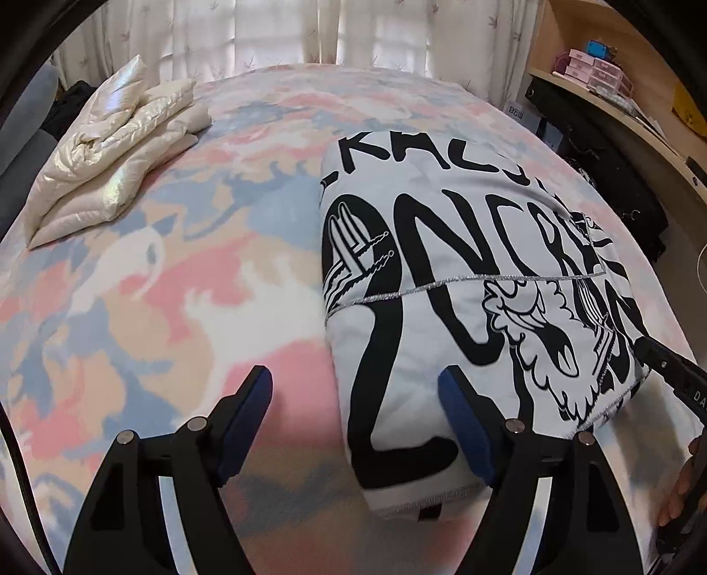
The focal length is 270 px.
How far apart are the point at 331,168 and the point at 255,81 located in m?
0.74

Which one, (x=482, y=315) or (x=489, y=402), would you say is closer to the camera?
(x=489, y=402)

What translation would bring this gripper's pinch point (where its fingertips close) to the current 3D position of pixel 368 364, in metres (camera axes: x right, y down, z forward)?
(0.008, -0.005, -0.007)

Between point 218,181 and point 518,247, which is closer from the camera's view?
point 518,247

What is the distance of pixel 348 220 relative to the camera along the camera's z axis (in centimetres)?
17.7

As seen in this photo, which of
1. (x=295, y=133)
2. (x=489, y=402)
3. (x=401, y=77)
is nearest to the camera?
(x=489, y=402)

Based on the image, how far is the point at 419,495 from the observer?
3.34 inches

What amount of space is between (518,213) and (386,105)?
44.7 cm

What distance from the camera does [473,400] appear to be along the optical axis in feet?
0.28

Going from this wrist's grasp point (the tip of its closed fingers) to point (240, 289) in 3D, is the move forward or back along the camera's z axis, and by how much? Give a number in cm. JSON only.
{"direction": "forward", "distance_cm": 5.7}

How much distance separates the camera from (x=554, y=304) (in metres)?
0.14

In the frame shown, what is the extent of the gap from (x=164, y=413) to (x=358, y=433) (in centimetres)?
11.8

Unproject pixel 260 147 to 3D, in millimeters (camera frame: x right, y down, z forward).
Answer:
(-129, -215, 324)

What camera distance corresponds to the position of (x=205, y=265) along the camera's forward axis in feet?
0.65

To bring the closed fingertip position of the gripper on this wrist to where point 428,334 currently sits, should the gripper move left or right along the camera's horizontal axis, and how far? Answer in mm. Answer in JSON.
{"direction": "right", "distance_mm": 36}

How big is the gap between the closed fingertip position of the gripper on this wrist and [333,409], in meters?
0.03

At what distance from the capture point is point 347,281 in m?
0.16

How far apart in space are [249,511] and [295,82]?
0.88m

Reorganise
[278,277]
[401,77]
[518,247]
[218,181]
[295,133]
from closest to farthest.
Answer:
[518,247]
[278,277]
[218,181]
[295,133]
[401,77]

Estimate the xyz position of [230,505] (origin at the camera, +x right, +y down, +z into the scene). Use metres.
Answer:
(-0.065, 0.108, 0.103)

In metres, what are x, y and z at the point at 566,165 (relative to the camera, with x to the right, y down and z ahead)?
(0.504, -0.317, 0.434)

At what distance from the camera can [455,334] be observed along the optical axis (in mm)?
123

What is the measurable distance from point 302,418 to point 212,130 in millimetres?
482

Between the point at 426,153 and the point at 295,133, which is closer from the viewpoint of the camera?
the point at 426,153

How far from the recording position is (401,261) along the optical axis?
150mm

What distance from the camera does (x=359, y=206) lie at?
17.9 cm

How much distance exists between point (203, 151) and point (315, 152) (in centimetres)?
18.0
